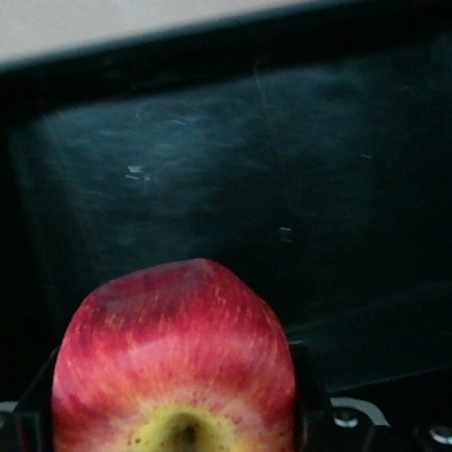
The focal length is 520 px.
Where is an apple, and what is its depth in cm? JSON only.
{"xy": [174, 378], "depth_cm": 12.7}
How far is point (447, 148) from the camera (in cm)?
32.0
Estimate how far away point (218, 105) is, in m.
0.31
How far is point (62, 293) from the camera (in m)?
0.32
